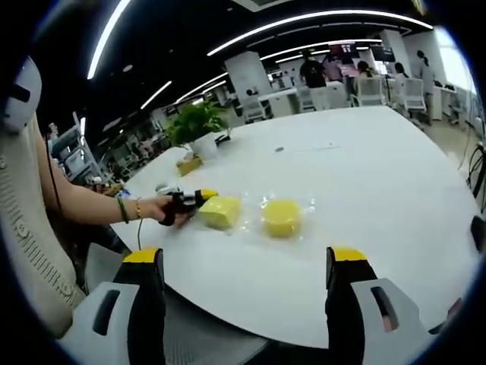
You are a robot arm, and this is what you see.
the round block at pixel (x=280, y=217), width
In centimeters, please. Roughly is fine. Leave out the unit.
8
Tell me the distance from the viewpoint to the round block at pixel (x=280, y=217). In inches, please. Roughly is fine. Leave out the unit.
12
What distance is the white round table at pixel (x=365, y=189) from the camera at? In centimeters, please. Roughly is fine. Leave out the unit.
30
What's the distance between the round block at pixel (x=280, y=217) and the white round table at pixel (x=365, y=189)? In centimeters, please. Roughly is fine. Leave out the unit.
22
